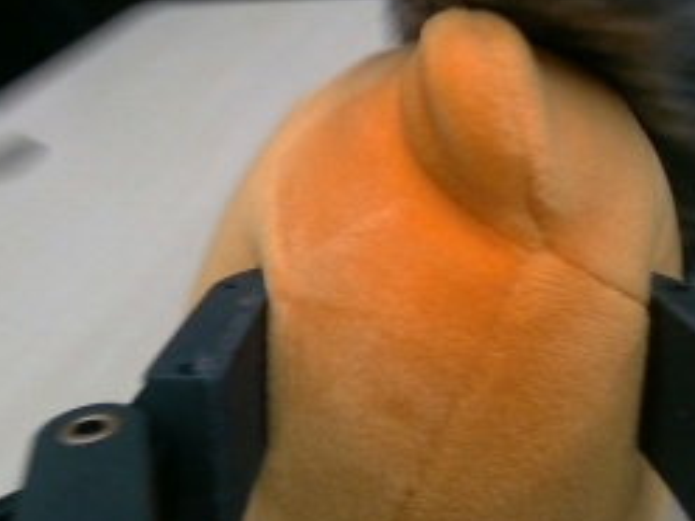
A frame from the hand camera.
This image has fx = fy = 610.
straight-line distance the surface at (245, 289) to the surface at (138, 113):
383 mm.
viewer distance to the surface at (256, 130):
377 mm.
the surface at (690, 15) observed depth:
93 mm.
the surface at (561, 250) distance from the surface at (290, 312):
38 mm.
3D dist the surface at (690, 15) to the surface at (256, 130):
307 mm.
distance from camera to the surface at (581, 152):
82 mm.
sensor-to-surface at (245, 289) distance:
92 mm.
